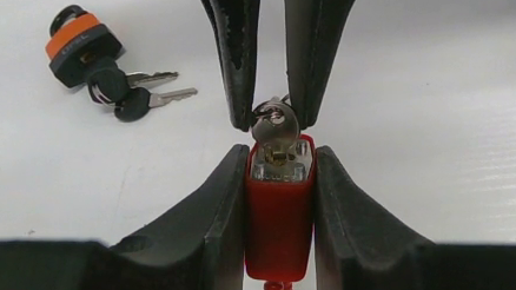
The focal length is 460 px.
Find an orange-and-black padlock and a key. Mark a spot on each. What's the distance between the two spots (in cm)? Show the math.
Orange-and-black padlock: pixel (81, 40), depth ≈ 30.0 cm
Key: pixel (139, 101), depth ≈ 28.0 cm
Offset across the image ≈ 6.0 cm
Depth offset = 30.0 - 28.0 = 2.0 cm
Straight-line distance = √(offset across the image² + depth offset²) = √(6.0² + 2.0²) = 6.3 cm
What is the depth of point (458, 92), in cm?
22.6
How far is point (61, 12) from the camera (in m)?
0.354
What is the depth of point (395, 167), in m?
0.215
